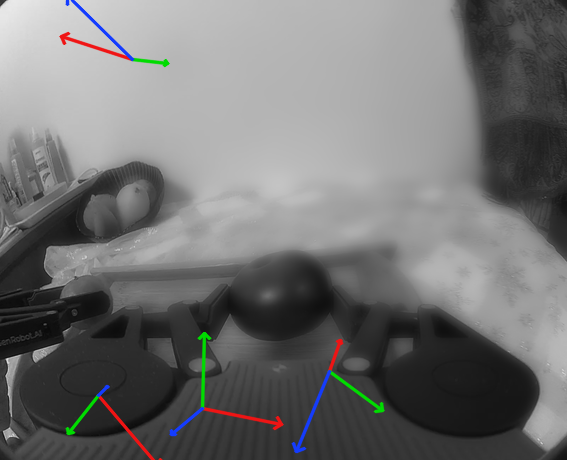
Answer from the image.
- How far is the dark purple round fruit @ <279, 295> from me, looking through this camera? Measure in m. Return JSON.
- {"estimate_m": 0.118}
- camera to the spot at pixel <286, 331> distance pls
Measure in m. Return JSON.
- {"estimate_m": 0.119}
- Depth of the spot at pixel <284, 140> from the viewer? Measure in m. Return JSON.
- {"estimate_m": 0.533}
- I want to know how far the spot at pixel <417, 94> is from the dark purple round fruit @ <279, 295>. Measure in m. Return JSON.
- {"estimate_m": 0.521}
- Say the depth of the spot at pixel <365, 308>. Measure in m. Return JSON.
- {"estimate_m": 0.097}
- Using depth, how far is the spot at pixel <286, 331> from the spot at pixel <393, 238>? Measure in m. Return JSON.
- {"estimate_m": 0.223}
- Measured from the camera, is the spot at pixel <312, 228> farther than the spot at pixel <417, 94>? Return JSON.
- {"estimate": false}
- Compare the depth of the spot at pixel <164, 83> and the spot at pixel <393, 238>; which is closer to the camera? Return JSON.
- {"estimate": "spot at pixel <393, 238>"}
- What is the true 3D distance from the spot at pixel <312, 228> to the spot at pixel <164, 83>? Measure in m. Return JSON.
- {"estimate_m": 0.469}
